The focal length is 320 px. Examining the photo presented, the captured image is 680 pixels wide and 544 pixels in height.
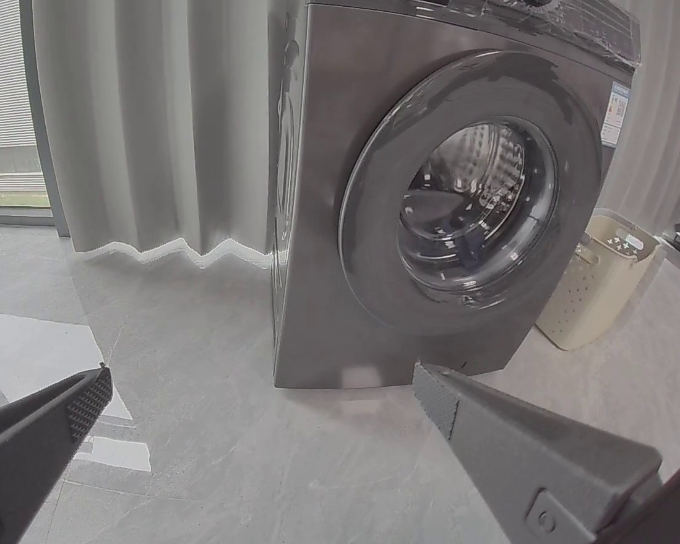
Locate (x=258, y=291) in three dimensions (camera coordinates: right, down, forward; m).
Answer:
(-0.241, 0.064, 0.960)

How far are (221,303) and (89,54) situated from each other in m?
0.822

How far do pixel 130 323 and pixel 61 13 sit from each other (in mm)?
887

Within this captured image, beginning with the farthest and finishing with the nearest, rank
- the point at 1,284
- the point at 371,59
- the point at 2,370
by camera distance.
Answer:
the point at 1,284 → the point at 2,370 → the point at 371,59

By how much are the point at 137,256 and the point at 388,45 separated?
3.330ft

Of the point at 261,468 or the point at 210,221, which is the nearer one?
the point at 261,468

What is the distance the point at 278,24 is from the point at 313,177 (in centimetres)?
56.2

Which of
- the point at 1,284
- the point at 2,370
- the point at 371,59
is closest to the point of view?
the point at 371,59

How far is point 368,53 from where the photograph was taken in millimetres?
324

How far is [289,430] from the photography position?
0.644 metres

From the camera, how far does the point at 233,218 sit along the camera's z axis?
1.012 meters

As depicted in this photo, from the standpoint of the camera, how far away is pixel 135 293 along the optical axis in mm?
835

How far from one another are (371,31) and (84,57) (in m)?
0.831

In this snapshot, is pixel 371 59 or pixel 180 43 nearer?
pixel 371 59

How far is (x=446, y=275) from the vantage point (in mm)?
610

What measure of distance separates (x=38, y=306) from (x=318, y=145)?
932 mm

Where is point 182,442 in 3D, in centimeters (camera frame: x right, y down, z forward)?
(-28.6, 35.1, 55.7)

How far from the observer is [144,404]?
0.592 meters

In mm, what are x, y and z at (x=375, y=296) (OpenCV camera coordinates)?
(56, 40, 528)

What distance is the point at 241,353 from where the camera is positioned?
76.9 centimetres

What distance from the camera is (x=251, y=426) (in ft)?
2.064

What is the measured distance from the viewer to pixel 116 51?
1.847ft

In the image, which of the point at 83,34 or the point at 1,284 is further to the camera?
the point at 1,284
